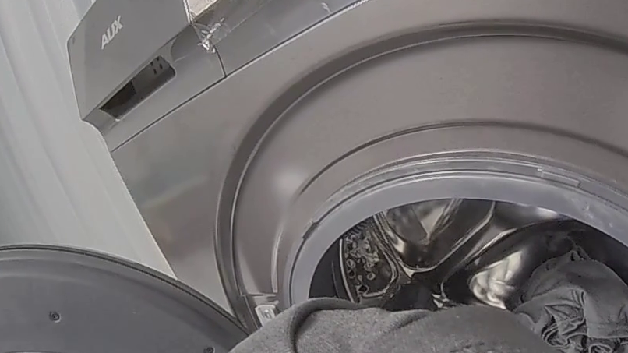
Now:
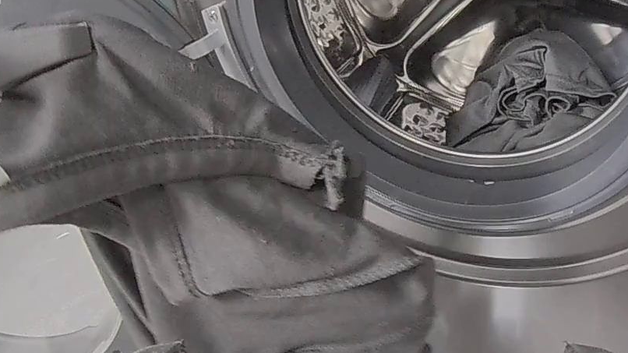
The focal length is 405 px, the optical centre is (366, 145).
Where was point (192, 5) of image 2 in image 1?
[246, 299]
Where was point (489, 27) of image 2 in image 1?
[522, 252]
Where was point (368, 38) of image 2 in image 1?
[404, 264]
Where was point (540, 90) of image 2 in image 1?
[581, 331]
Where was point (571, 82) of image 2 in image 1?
[611, 325]
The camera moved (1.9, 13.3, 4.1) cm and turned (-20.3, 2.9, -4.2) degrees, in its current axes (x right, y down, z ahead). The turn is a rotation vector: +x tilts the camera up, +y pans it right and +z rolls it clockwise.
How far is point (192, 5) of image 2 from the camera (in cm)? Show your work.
Same point in image 1: (246, 299)
Lens distortion: too large to triangulate
Estimated depth ≈ 34.4 cm
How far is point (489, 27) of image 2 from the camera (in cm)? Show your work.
Same point in image 1: (522, 252)
Lens distortion: too large to triangulate
Estimated depth ≈ 54.5 cm
